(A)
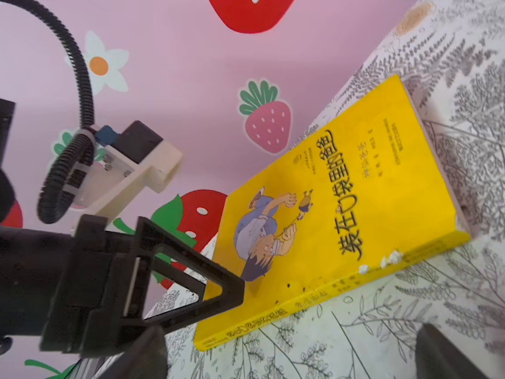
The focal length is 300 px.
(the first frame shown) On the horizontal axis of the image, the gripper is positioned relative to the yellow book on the left.
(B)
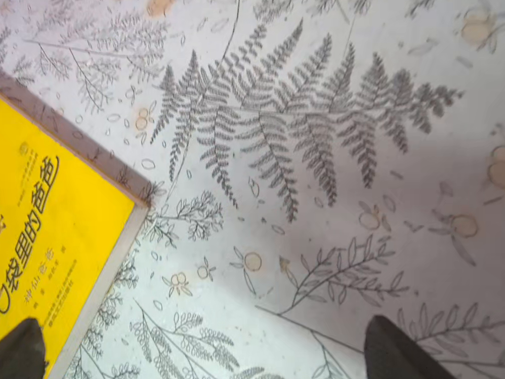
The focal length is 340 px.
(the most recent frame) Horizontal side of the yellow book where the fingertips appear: right
